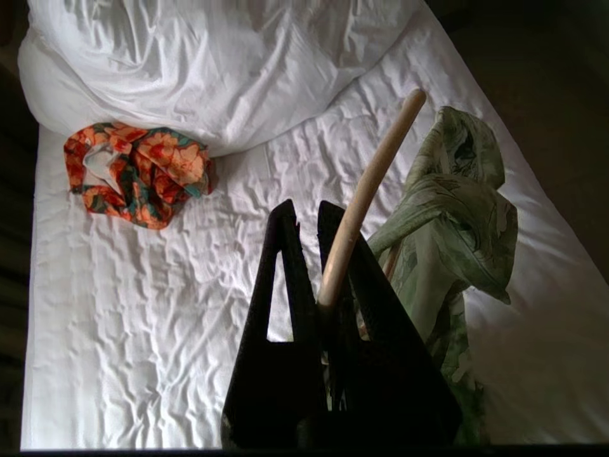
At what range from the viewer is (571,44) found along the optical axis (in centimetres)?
155.2

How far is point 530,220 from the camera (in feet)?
2.447

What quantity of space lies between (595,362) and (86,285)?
1011 millimetres

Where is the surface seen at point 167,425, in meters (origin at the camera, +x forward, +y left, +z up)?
(0.767, 0.267, -0.382)

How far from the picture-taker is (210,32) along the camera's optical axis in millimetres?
804

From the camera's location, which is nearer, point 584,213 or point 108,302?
point 108,302

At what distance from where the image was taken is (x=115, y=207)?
0.980 meters

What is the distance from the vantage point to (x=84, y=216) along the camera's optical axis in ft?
3.356

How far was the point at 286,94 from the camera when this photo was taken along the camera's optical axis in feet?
2.908

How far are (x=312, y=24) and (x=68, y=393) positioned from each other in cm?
94.0

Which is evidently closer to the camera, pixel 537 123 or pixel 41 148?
pixel 41 148

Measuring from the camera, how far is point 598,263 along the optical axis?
1.235m

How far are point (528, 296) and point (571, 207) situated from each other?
0.798 m

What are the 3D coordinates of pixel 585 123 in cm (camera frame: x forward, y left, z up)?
(142.5, -94.1, 35.4)

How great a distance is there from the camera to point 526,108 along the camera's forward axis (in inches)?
59.11

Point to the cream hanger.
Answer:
(361, 197)

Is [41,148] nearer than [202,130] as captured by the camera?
No

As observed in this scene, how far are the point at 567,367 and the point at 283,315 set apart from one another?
18.17 inches
